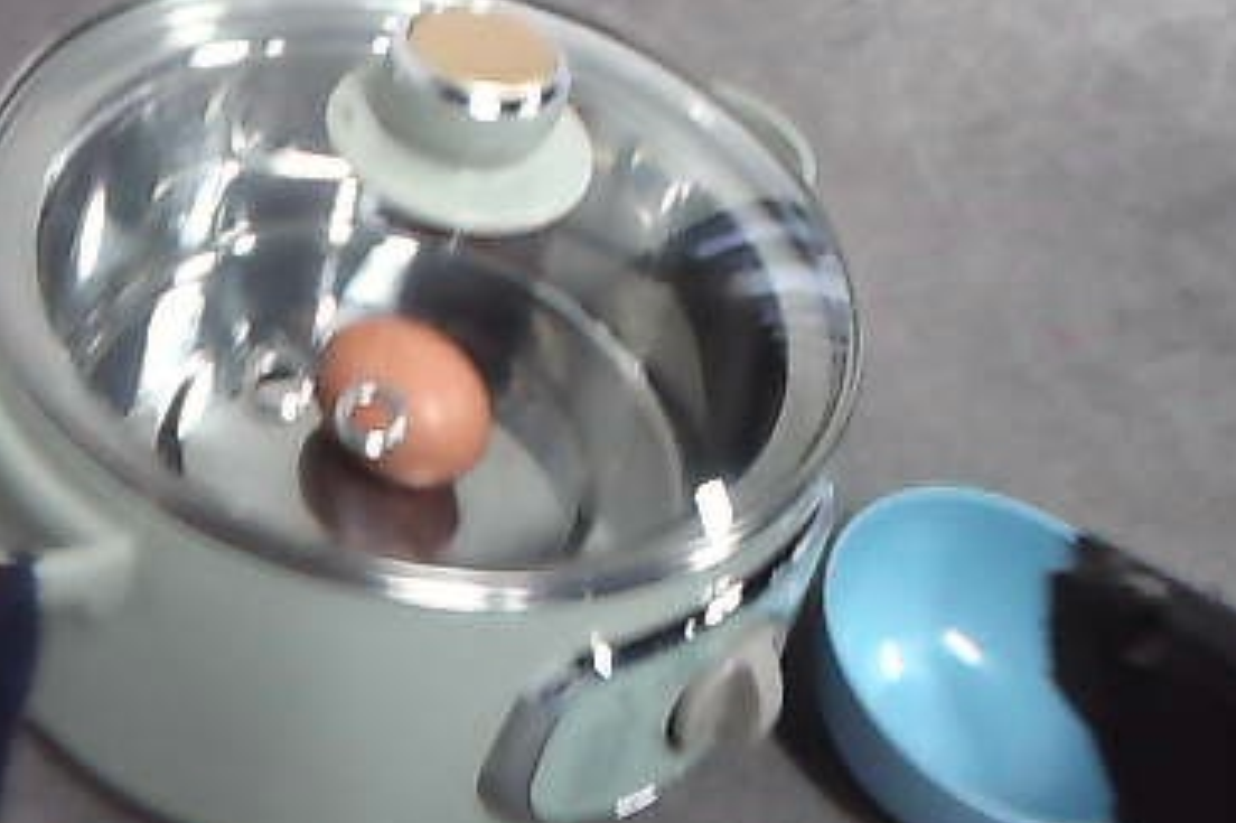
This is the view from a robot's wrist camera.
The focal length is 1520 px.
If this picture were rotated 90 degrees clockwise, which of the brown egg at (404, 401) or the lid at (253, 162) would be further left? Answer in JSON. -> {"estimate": "the brown egg"}
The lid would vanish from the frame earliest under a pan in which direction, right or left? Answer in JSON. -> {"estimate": "right"}
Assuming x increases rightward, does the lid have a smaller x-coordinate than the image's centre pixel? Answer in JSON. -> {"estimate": "yes"}
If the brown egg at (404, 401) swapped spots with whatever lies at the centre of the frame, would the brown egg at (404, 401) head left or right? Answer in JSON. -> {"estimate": "right"}
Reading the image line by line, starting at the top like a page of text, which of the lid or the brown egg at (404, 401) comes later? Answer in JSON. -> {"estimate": "the brown egg"}
